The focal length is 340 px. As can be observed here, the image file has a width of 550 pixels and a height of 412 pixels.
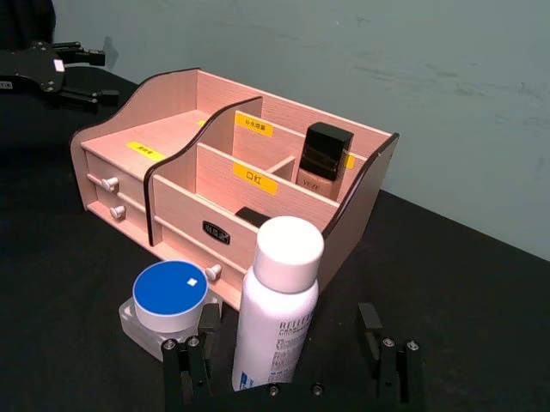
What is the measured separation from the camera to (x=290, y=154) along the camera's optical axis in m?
0.352

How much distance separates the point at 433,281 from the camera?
1.212 ft

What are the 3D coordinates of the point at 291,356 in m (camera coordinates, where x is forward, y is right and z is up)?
(0.205, 0.011, -0.092)

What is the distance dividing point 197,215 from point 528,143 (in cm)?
40.1

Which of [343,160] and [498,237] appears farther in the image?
[498,237]

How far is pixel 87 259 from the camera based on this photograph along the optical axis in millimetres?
330

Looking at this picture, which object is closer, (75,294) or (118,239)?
(75,294)

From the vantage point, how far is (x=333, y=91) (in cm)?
52.4

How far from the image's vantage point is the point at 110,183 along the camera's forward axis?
335 mm

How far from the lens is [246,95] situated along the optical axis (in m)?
0.416

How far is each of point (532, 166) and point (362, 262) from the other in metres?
0.248

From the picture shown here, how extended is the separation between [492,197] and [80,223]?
1.695ft

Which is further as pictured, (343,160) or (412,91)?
(412,91)

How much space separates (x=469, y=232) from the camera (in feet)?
1.492

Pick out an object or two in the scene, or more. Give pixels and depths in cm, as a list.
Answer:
- bottle (278, 309): 17.5 cm

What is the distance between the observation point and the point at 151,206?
32.1 cm

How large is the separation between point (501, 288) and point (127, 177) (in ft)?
1.368

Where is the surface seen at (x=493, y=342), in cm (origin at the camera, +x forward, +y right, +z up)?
(31.3, 20.7, -12.8)
